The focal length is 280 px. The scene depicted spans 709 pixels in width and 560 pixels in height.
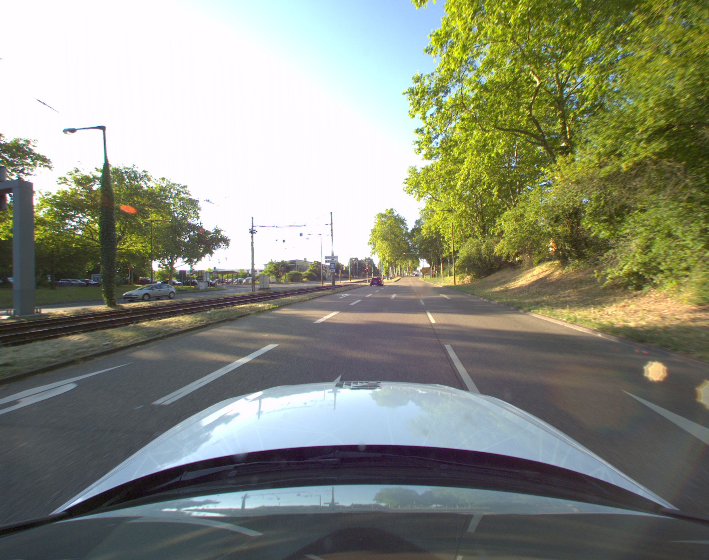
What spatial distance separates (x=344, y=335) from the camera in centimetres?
713

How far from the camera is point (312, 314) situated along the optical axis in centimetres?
1122

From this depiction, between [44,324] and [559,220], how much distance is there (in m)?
26.8

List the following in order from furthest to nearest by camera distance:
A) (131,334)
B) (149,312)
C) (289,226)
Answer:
1. (289,226)
2. (149,312)
3. (131,334)

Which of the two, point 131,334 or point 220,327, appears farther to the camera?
point 220,327

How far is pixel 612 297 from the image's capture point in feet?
33.7

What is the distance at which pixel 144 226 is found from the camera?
114 ft

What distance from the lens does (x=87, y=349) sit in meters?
5.59

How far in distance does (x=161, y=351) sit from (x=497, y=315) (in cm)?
1043

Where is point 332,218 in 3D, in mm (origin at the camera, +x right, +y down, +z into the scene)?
(-2311, -6265, 28686)

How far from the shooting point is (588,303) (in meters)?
10.4

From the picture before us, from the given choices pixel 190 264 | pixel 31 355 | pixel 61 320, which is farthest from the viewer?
pixel 190 264

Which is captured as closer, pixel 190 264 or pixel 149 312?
pixel 149 312

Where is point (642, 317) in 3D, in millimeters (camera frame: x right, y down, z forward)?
(7916, 1020, 7685)

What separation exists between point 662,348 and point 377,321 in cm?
642

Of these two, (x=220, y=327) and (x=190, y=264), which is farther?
(x=190, y=264)

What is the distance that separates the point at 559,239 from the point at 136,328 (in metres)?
20.6

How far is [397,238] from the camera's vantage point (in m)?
74.7

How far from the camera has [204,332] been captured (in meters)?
7.53

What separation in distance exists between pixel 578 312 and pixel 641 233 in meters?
3.88

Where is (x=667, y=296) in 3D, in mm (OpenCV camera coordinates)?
(9691, 509, 8643)

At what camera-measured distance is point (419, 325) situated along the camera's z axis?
332 inches

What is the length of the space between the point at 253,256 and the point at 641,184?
29.5 meters
